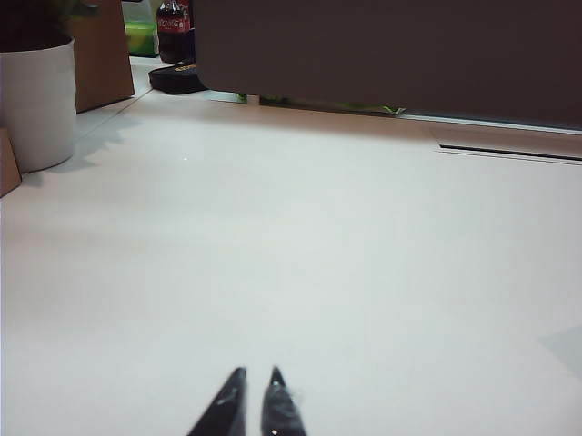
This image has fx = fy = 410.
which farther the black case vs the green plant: black case
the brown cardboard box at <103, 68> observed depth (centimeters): 66.1
